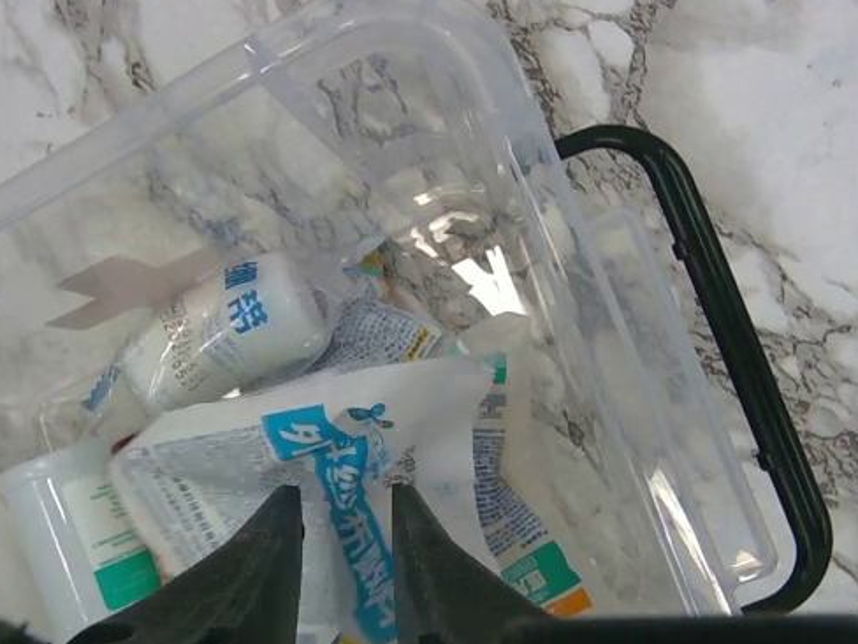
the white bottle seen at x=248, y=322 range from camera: 0.18 metres
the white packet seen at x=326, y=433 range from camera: 0.15 metres
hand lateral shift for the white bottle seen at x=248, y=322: Left: 0.03 metres
